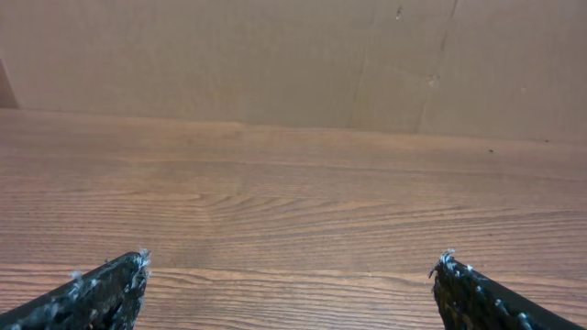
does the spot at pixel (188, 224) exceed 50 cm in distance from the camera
no
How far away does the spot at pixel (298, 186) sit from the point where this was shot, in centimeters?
43.2
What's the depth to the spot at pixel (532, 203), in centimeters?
44.1
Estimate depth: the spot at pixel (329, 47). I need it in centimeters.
54.6
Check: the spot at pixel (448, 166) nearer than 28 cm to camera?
no
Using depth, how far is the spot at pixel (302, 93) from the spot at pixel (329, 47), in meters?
0.099
